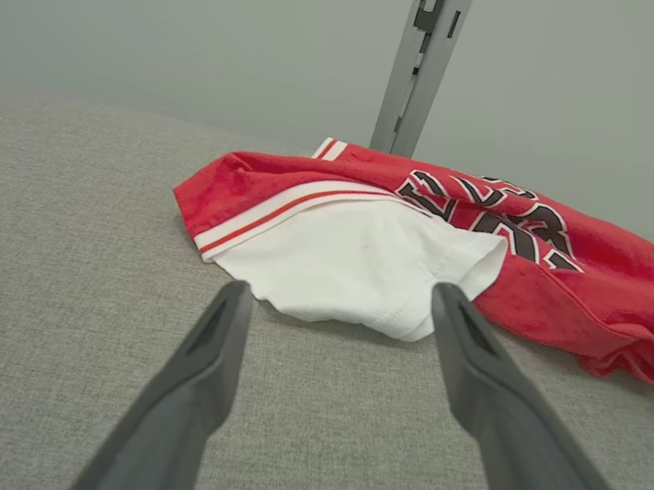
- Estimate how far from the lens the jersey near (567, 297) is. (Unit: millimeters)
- The camera is 243 millimeters from the jersey near (567, 297).
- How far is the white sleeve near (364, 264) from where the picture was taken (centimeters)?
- That's 24.4 centimeters.
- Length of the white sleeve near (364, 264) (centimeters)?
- It comes to about 13.5 centimeters.
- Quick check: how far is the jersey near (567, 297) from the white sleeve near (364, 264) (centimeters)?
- ~11.2 centimeters
